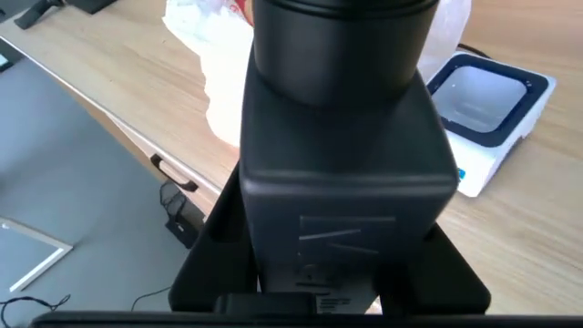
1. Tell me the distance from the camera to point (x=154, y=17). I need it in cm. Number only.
69.0
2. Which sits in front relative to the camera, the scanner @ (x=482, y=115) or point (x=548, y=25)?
scanner @ (x=482, y=115)
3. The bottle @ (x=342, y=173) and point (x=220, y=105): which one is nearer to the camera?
bottle @ (x=342, y=173)
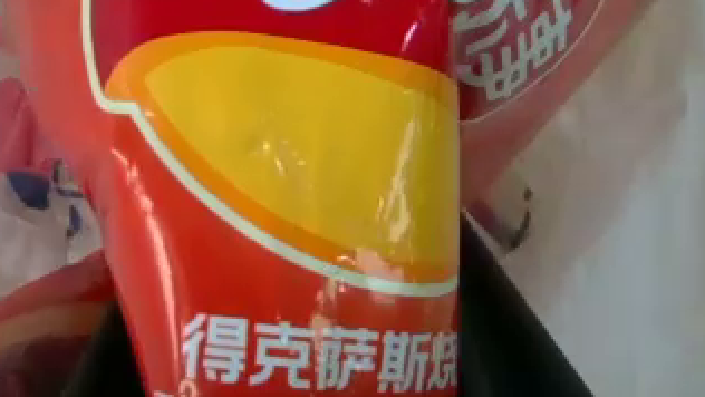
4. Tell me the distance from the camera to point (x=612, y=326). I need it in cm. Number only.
18.0
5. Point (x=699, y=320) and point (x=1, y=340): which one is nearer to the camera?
point (x=1, y=340)
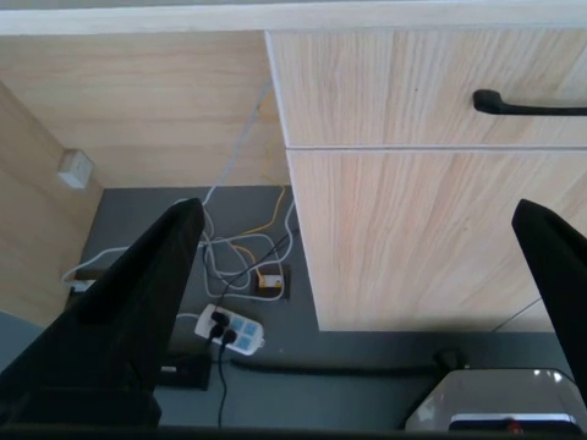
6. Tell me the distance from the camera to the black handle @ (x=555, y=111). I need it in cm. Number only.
30.0
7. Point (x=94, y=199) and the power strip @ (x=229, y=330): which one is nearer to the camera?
power strip @ (x=229, y=330)
